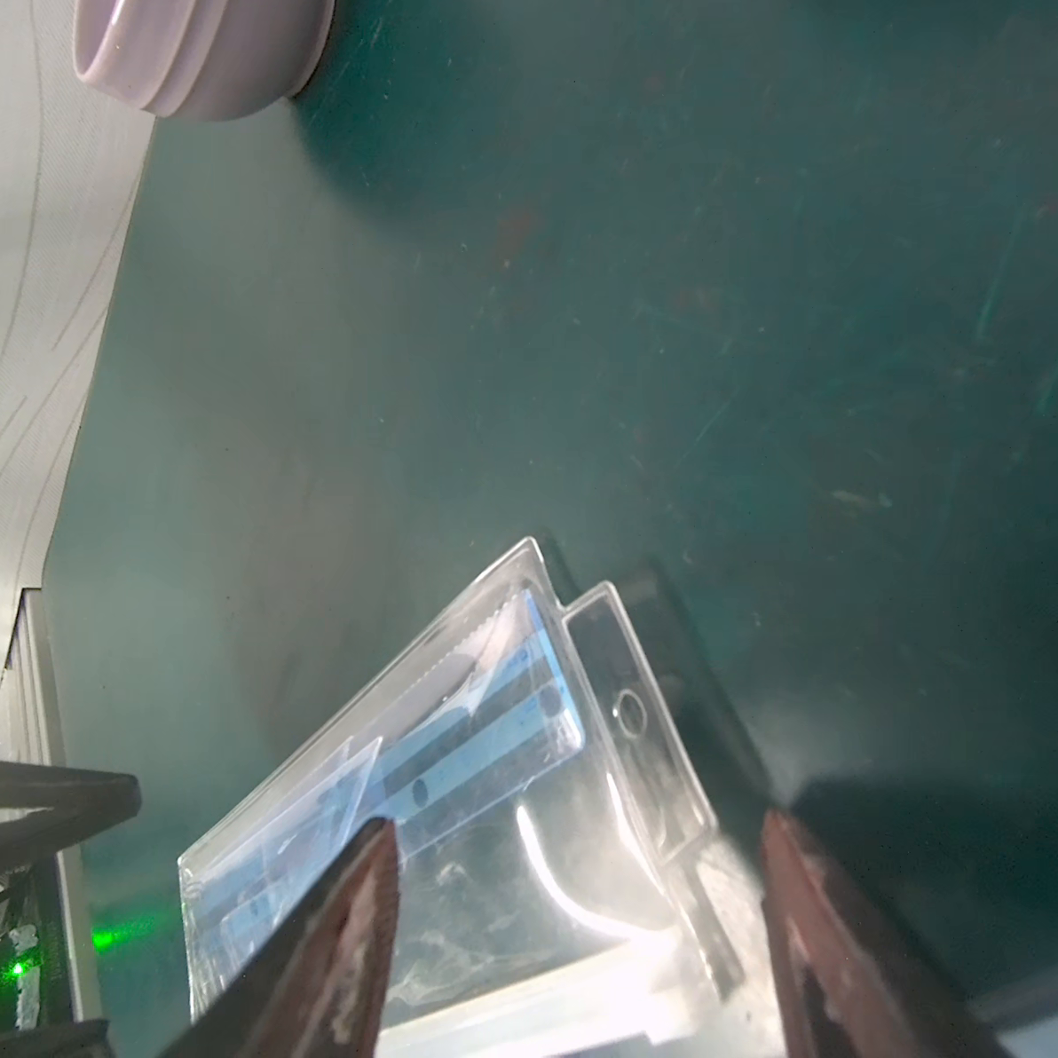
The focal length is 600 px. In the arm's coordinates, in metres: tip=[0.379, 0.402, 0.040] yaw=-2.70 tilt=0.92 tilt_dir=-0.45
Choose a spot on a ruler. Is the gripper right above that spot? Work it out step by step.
Ruler: pixel (484, 730)
Where the gripper would land: (661, 818)
Gap right in the image ≈ -0.050 m
Gap up in the image ≈ 0.011 m
Image right, in the arm's axes = (cos(yaw), sin(yaw)) = (cos(-2.70), sin(-2.70)) = (-0.904, -0.427)
Image up, in the arm's axes = (-sin(yaw), cos(yaw)) = (0.427, -0.904)
Move = gap right · image right + gap up · image up = -0.050 · (-0.904, -0.427) + 0.011 · (0.427, -0.904) = (0.050, 0.011) m
Goal = tip + move = (0.379, 0.402) + (0.050, 0.011) = (0.429, 0.413) m
Length of the move = √(0.050² + 0.011²) = 0.051 m
Lined up (within 0.02 m)? 0.051 ≥ 0.02, so no
